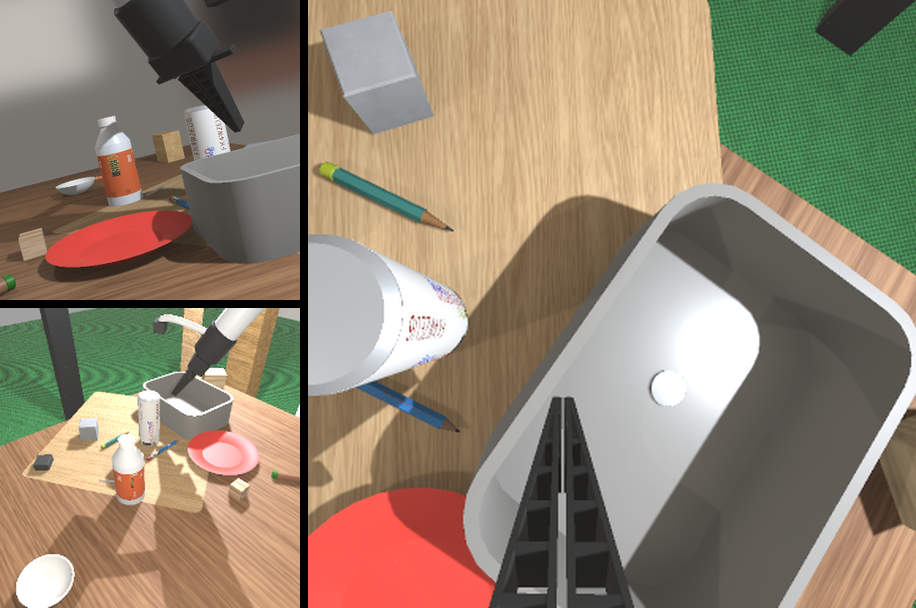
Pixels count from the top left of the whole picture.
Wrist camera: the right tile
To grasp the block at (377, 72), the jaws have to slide left.
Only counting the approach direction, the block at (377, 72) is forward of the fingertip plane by 13.8 cm.
